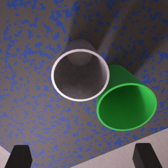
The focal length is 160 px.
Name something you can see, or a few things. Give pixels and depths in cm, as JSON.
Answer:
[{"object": "cup", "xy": [80, 72], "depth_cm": 27.3}]

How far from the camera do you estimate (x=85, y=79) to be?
252 mm

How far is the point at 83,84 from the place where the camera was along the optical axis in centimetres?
24.2

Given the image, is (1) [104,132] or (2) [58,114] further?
(1) [104,132]

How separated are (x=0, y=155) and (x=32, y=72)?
150.0cm

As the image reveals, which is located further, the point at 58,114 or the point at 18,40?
the point at 58,114

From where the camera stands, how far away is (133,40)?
0.905 ft

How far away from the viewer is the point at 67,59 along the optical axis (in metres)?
0.276

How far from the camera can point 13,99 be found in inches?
12.89

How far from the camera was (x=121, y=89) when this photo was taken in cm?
31.7

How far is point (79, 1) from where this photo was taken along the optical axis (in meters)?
0.243

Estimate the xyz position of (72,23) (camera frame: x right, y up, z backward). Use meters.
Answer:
(-0.019, 0.101, -0.258)

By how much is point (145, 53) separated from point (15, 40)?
23.3cm

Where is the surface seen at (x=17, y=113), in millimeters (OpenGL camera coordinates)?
(-149, -67, -346)

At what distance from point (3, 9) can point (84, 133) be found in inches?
12.11

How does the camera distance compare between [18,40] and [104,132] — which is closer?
[18,40]

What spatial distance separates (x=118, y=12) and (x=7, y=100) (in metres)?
0.277

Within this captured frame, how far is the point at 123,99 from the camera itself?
0.295 metres
